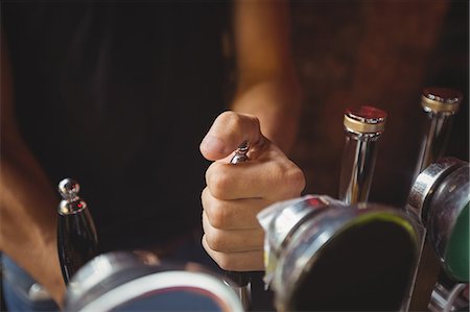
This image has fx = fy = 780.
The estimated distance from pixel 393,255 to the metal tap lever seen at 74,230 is 278 mm.
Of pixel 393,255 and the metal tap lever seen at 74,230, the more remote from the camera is the metal tap lever seen at 74,230.
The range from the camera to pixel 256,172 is 702 mm.
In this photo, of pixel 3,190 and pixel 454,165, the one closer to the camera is pixel 454,165.
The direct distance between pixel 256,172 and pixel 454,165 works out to 172 mm.
